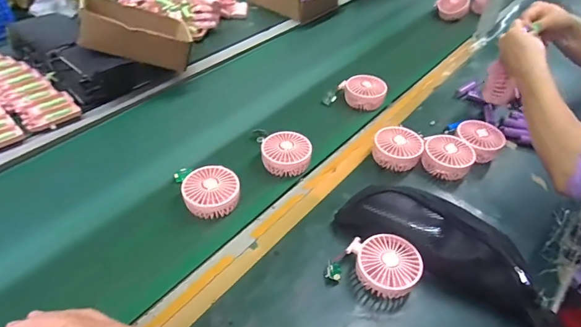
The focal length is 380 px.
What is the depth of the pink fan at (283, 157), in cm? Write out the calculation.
Opposite edges: (260, 153), (312, 153)
Real size ≈ 9.4 cm
Apparent size = 312 - 260 = 52 px
Distance = focal length * real size / apparent size = 380 * 9.4 / 52 = 68.7 cm
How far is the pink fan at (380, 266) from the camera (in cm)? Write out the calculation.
Opposite edges: (354, 266), (423, 266)
Real size ≈ 9.7 cm
Apparent size = 423 - 354 = 69 px
Distance = focal length * real size / apparent size = 380 * 9.7 / 69 = 53.4 cm
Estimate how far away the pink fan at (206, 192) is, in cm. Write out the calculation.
Opposite edges: (180, 191), (240, 191)
Real size ≈ 9.7 cm
Apparent size = 240 - 180 = 60 px
Distance = focal length * real size / apparent size = 380 * 9.7 / 60 = 61.4 cm
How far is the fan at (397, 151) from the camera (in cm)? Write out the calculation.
Opposite edges: (371, 148), (424, 148)
Real size ≈ 9.7 cm
Apparent size = 424 - 371 = 53 px
Distance = focal length * real size / apparent size = 380 * 9.7 / 53 = 69.5 cm
